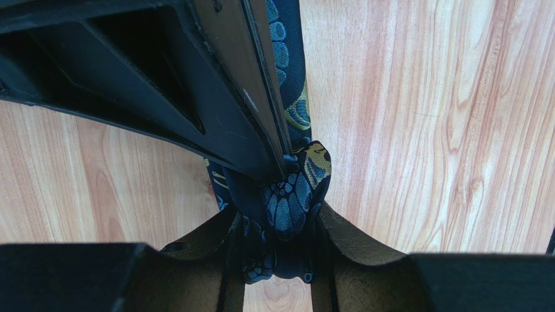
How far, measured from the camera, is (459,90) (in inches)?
5.71

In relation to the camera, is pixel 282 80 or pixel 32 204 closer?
pixel 282 80

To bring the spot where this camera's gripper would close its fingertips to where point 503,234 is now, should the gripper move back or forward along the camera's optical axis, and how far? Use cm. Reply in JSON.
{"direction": "forward", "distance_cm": 2.3}

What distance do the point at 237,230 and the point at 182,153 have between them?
0.234 ft

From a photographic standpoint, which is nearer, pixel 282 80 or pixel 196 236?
pixel 196 236

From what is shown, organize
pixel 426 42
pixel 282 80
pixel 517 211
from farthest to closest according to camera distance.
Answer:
pixel 517 211 → pixel 426 42 → pixel 282 80

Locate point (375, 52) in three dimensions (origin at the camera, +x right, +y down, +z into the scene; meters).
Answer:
(0.046, -0.052, 0.138)

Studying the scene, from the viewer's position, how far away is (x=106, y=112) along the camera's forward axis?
0.085 metres

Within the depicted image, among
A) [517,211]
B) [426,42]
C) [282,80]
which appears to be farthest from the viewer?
[517,211]

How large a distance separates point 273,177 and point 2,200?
6.13 inches

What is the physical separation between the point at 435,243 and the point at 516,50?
0.114 meters

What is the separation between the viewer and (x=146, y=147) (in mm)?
147

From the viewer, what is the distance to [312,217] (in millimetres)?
110

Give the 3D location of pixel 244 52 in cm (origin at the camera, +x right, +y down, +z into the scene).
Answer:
(-0.9, -2.6, 6.8)

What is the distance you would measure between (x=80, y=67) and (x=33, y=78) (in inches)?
0.46

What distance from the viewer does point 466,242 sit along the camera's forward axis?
0.567 ft

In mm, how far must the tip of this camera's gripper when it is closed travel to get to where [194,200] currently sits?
49

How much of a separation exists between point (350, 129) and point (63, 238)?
17.3 centimetres

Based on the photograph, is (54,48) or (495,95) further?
(495,95)

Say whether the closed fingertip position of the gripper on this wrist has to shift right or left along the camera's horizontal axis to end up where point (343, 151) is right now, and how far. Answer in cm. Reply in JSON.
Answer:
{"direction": "right", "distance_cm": 3.4}

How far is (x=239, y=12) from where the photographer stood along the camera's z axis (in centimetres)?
6.5

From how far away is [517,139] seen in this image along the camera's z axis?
0.154 metres

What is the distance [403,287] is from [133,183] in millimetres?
149

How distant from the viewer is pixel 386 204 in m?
0.163

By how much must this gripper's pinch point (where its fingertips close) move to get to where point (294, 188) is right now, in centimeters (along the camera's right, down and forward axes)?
(0.6, -0.7, -3.8)

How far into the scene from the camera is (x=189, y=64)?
67 mm

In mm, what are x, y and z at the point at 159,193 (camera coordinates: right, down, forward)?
(-67, 19, 155)
